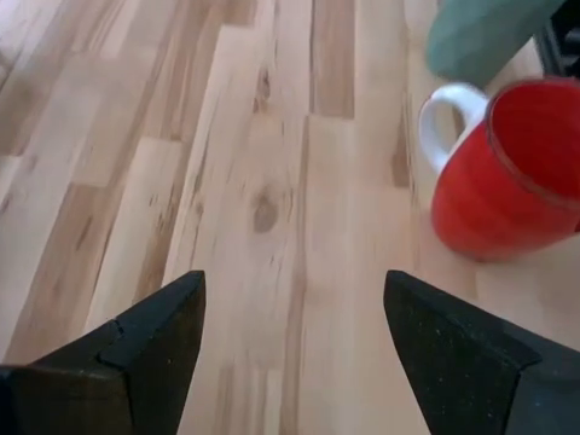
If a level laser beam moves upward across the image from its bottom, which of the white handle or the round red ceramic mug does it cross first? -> the round red ceramic mug
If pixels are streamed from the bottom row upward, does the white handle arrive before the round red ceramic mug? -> no
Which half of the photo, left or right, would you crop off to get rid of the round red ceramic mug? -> right
